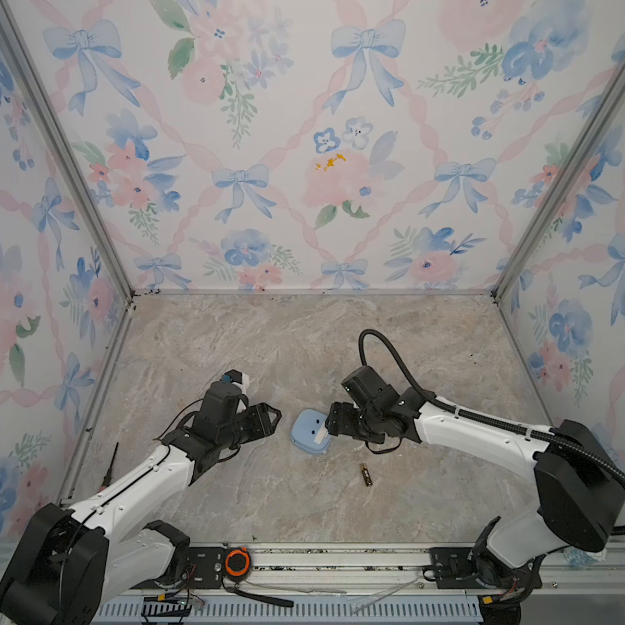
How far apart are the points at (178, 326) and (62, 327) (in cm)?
31.2
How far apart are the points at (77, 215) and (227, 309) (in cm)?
46.5
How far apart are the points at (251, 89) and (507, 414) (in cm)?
96.5
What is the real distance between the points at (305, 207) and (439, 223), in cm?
37.6
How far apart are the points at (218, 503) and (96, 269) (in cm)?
72.5
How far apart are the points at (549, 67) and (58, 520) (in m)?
1.144
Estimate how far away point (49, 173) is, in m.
0.889
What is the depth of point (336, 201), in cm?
103.3
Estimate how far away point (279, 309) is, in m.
1.201
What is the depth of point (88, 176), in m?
0.965
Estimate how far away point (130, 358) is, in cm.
107.8
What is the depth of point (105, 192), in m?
1.004
